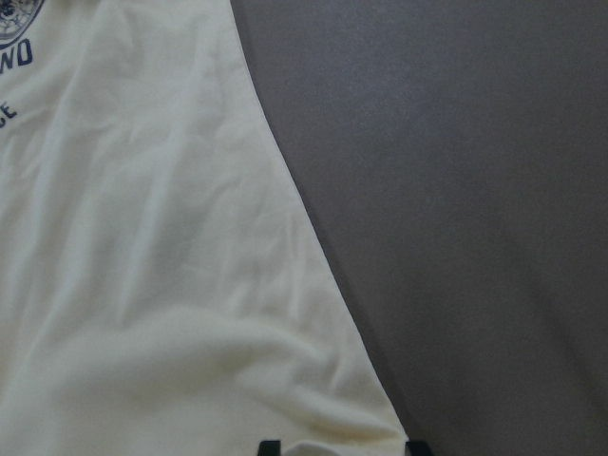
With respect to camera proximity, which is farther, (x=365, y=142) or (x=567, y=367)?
(x=365, y=142)

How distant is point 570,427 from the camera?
16.5cm

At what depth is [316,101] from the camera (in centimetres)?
21.3

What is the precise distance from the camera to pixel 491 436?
16.7 centimetres

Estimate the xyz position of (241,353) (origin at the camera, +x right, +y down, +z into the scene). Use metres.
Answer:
(-0.026, 0.052, 0.181)

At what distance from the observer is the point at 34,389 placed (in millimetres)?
184

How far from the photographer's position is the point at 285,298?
18.6 cm

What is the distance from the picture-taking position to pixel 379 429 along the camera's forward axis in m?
0.167

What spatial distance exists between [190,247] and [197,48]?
105 millimetres

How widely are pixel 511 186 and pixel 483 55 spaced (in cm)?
6.7

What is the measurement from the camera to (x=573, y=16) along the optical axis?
0.210m

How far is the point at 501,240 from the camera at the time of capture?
7.32 inches

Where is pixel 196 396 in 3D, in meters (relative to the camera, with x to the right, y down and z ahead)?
(-0.044, 0.069, 0.179)

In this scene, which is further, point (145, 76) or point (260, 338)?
point (145, 76)

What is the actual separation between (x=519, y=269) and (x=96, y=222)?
18.7cm

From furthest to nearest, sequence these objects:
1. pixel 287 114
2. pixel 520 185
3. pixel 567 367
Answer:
pixel 287 114 > pixel 520 185 > pixel 567 367

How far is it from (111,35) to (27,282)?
133 millimetres

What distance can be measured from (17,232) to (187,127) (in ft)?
0.307

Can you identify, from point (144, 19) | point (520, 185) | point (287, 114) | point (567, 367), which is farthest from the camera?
point (144, 19)

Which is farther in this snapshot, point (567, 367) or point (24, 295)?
point (24, 295)

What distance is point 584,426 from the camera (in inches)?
6.46

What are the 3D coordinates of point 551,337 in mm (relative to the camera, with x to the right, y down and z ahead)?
(98, 44, 174)

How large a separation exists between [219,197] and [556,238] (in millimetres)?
147
